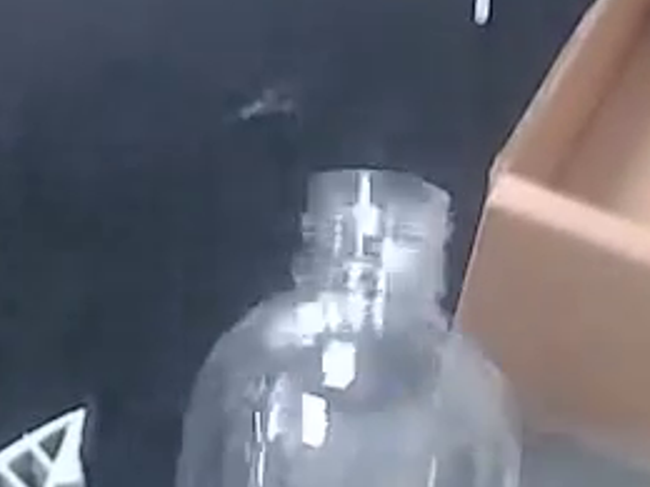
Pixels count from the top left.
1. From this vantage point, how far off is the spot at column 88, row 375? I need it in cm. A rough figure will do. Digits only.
22
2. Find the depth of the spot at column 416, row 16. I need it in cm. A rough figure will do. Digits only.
33
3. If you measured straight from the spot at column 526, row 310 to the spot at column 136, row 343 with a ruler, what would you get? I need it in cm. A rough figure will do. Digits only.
8
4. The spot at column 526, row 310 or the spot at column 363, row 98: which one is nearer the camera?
spot at column 526, row 310
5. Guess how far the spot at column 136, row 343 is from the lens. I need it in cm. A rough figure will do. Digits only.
23
